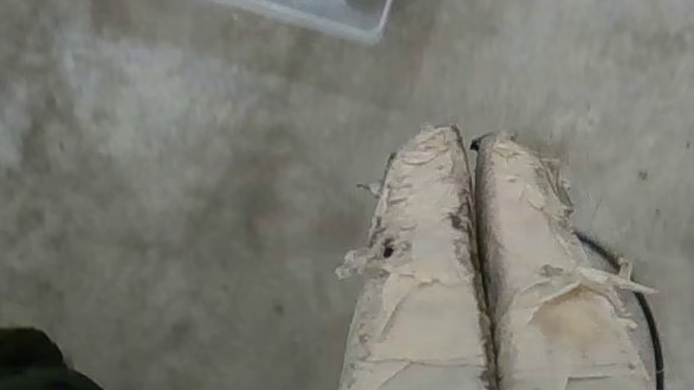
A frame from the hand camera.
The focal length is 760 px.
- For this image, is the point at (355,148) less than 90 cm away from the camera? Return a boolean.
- True
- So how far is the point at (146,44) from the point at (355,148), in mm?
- It's about 189 mm.
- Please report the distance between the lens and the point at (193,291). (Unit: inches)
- Close to 24.1 in.
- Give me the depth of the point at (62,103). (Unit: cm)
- Approximately 63.3 cm.
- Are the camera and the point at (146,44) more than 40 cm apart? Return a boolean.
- True
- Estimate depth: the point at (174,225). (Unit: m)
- It's about 0.617 m away.
